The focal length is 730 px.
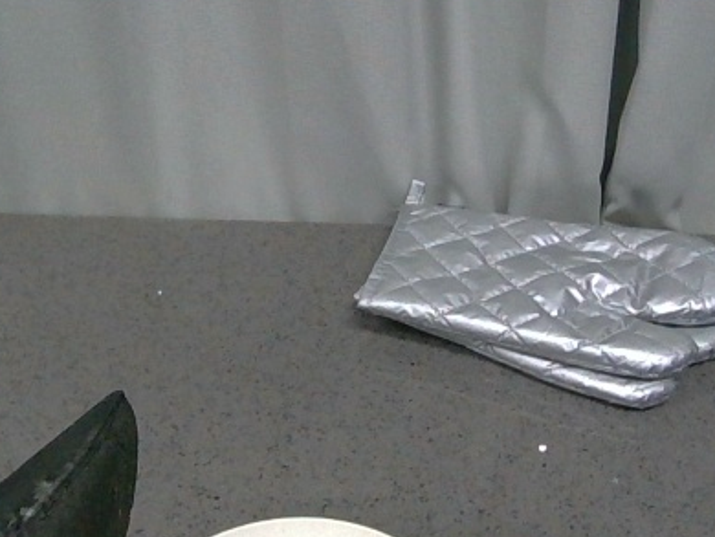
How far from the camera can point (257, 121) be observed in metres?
0.604

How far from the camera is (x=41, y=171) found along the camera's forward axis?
63.7 cm

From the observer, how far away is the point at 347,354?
508 mm

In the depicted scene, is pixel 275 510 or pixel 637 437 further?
pixel 637 437

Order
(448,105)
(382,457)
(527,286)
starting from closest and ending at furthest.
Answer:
(382,457), (527,286), (448,105)

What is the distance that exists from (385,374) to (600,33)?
30.1 cm

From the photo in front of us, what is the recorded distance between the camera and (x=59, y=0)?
1.825ft

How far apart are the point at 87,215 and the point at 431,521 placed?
42.6cm

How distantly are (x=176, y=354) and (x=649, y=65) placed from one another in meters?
0.413

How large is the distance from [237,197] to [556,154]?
0.274 m

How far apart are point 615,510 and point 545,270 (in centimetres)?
18.6

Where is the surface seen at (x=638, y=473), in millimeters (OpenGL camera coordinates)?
(166, -121, -430)

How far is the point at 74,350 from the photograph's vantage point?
50.2cm

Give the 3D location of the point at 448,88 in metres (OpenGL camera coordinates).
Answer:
(0.073, 0.144, -0.589)

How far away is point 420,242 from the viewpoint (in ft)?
1.836

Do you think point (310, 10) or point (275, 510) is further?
point (310, 10)

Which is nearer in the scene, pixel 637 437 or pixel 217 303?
pixel 637 437

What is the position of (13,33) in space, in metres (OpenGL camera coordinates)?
(-0.270, 0.184, -0.571)

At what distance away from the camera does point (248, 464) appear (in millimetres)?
425

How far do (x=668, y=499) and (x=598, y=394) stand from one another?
0.262 ft

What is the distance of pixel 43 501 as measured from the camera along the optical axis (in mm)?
75

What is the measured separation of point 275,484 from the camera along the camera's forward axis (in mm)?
414

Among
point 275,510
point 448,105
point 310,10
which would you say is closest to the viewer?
point 275,510
